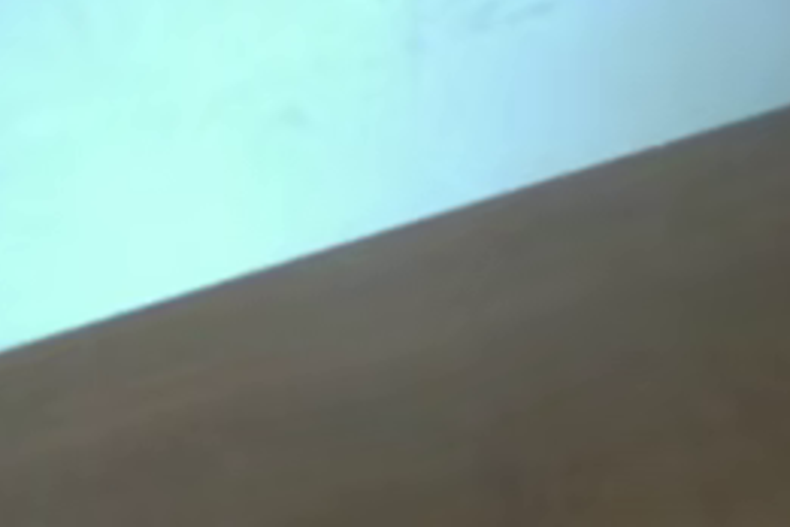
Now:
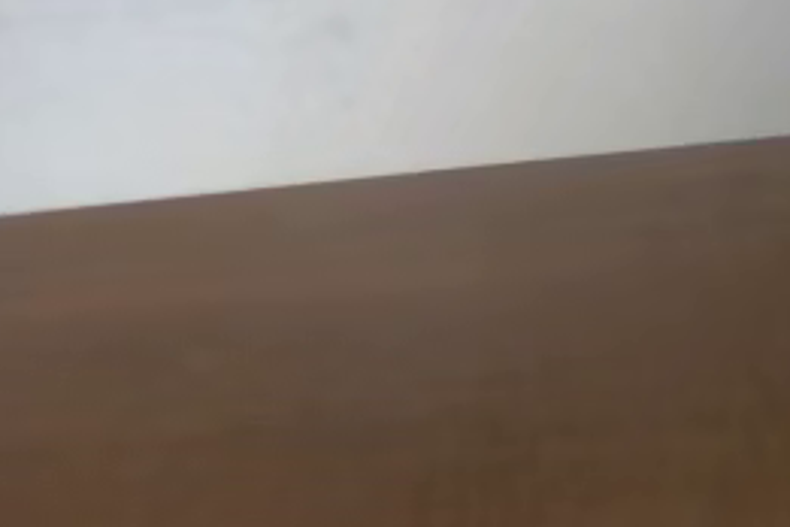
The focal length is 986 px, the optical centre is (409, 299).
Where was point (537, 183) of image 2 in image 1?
[503, 219]
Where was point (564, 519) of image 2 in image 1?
out of view
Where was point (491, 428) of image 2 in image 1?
[503, 477]
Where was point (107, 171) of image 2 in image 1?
[106, 286]
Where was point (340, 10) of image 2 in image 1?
[290, 100]
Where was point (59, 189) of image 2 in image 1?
[65, 311]
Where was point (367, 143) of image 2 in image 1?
[340, 212]
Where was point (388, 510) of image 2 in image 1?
out of view
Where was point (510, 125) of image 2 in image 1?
[467, 169]
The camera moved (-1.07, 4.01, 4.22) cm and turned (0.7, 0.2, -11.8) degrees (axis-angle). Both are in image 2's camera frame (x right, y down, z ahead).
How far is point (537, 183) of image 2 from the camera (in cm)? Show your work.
Same point in image 1: (503, 219)
Lens distortion: small
Without the rotation = (503, 219) rotated by (-0.7, -0.2, 11.8) degrees = (513, 252)
Disparity in y = 252 - 183 = 69 px
Pixels from centre = 252 - 299 = -47 px
Depth = (focal length × move down - pixels from centre × move ahead) / disparity = (986 × 4.01 - (-47) × 4.22) / 69 = (3953.86 - (-198.34)) / 69 = 4152.2 / 69 = 60.2 cm
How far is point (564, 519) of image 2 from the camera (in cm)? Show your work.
Same point in image 1: out of view, so can't triangulate
Depth by eye ≈ 35.1 cm
